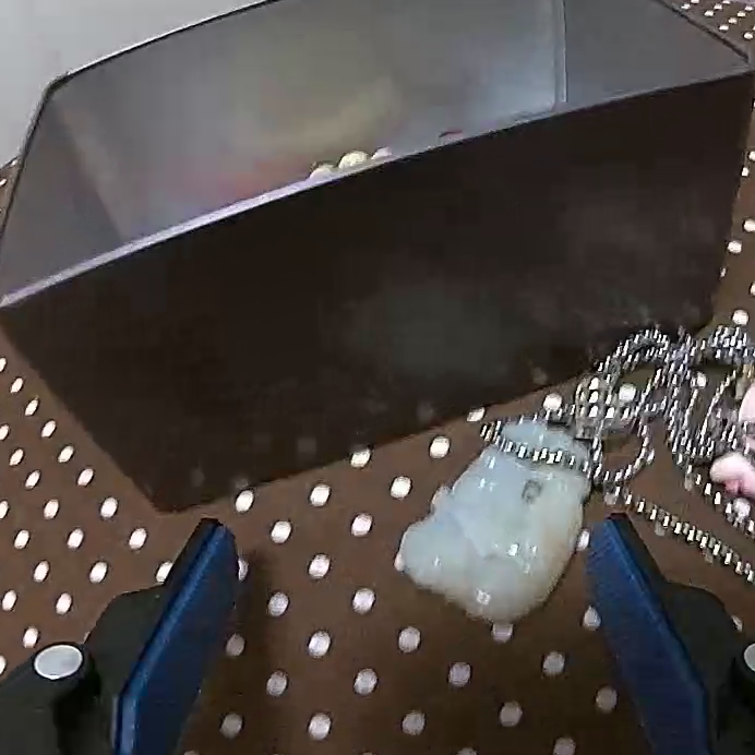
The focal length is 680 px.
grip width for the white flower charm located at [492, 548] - 2.8 cm.
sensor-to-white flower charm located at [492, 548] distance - 11.8 cm.
